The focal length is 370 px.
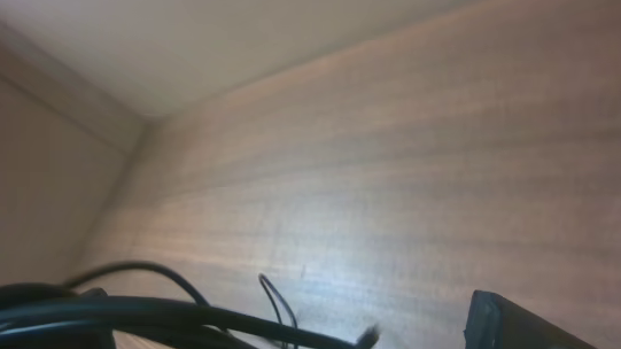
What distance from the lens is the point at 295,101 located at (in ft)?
2.09

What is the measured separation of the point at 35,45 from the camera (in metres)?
0.85

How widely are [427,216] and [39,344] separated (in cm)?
35.9

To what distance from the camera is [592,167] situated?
0.32m

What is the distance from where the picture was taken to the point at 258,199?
0.57 metres

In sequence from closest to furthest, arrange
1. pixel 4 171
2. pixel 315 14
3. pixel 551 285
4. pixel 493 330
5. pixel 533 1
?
pixel 493 330
pixel 551 285
pixel 533 1
pixel 315 14
pixel 4 171

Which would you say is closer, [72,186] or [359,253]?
[359,253]

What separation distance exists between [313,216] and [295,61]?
34.0 cm

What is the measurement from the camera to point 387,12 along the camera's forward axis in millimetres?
557

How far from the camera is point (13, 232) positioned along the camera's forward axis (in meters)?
0.80

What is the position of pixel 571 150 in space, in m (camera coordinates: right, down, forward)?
(0.228, -0.021, 0.332)

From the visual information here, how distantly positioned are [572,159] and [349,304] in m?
0.24

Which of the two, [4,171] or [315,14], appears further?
[4,171]

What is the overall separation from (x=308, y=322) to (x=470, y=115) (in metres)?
0.29

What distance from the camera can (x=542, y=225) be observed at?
1.037ft

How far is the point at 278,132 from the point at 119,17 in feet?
1.31

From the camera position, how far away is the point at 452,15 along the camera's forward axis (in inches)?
20.02

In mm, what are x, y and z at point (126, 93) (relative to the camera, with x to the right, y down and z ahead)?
(-479, -211, 948)

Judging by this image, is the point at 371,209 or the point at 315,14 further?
the point at 315,14

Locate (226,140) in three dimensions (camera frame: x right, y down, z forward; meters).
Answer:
(-0.163, -0.066, 0.717)

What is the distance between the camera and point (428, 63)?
1.607 ft

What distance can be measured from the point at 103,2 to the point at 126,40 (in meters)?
0.09

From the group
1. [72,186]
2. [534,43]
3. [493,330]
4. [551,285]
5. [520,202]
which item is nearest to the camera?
[493,330]
